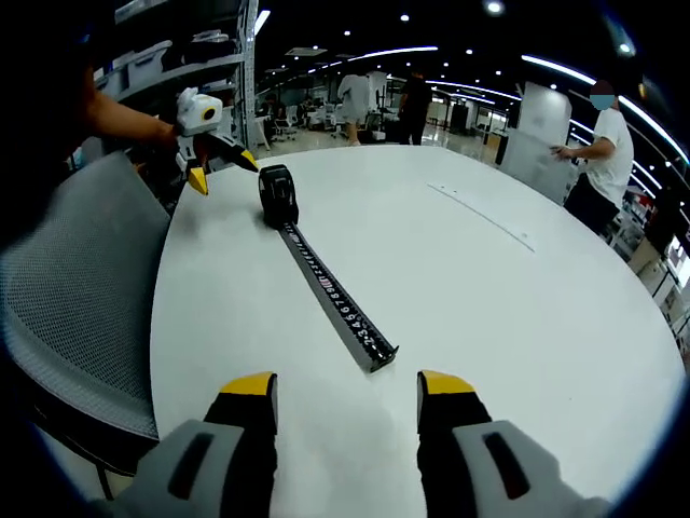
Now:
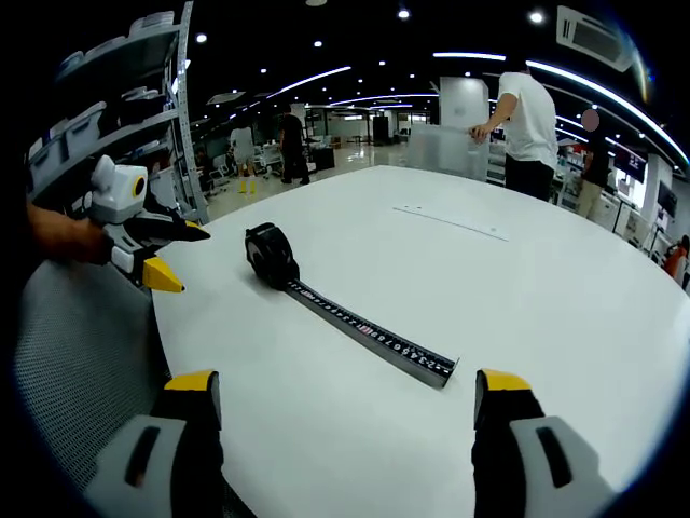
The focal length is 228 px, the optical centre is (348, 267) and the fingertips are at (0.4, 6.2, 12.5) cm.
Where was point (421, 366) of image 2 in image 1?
[356, 339]
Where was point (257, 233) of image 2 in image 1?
[266, 171]
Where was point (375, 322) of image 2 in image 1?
[338, 279]
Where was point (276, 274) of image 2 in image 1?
[274, 212]
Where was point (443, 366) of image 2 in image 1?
[380, 349]
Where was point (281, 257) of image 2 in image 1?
[281, 197]
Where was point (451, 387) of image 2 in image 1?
[382, 376]
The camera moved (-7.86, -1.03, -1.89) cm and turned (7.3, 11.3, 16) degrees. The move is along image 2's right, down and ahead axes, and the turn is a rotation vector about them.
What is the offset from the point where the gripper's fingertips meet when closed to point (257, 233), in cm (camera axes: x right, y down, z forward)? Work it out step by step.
Same point in image 1: (266, 171)
Lens distortion: too large to triangulate
Depth by eye ≈ 30.5 cm
Right of the camera ≈ -13.1 cm
Down from the camera ≈ -4.8 cm
From the fingertips = (right, down, depth) - fingertips = (-13.1, -4.8, 30.5) - (0.4, 6.2, 12.5) = (-13.5, -11.0, 18.0) cm
Is that point where the fingertips would close? no
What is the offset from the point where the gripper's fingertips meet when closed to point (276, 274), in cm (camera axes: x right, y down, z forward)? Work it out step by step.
Same point in image 1: (274, 212)
Lens distortion: small
With the camera's turn undone = (274, 212) rotated by (-7.3, -11.3, -16) degrees = (213, 269)
Disparity in x = 213 - 276 = -63 px
Pixels from centre = 213 - 348 = -135 px
Depth = (focal length * move right - pixels from centre * move ahead) / disparity = (228 * (-7.86) - (-135) * (-1.89)) / (-63) = (-1792.08 - 255.15) / (-63) = -2047.23 / (-63) = 32.5 cm
Right of the camera ≈ -10.6 cm
Down from the camera ≈ 1.1 cm
From the fingertips = (right, down, depth) - fingertips = (-10.6, 1.1, 32.5) - (0.4, 6.2, 12.5) = (-11.0, -5.1, 20.0) cm
Is that point where the fingertips would close? no
